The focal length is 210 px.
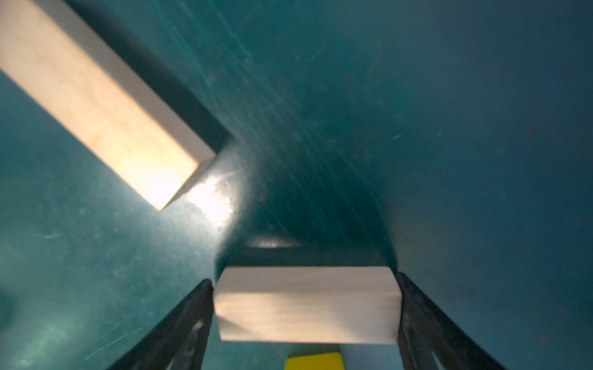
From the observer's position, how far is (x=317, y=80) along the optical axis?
2.86 inches

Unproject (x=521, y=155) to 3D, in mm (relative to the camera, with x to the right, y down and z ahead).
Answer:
(81, -5, 75)

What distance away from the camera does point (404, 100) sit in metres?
0.073

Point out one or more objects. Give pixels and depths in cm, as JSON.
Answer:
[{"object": "held plank", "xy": [306, 304], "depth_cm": 8.2}]

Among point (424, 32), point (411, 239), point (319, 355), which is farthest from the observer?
point (319, 355)

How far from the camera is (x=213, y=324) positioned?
0.353 feet

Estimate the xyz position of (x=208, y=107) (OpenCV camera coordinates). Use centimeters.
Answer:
(-3.3, -2.2, 7.7)

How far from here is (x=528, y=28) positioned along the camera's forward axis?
65 mm

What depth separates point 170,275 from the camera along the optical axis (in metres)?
0.100

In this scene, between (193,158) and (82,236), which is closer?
(193,158)

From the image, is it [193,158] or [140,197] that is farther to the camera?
[140,197]

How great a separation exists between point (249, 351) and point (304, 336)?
0.047m

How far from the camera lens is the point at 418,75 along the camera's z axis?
0.070 metres

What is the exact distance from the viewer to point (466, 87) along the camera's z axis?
0.231 feet

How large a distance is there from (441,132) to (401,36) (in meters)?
0.034

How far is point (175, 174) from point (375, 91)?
0.239 feet

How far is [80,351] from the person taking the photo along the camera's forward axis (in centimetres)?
12.0

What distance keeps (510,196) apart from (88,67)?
0.489ft
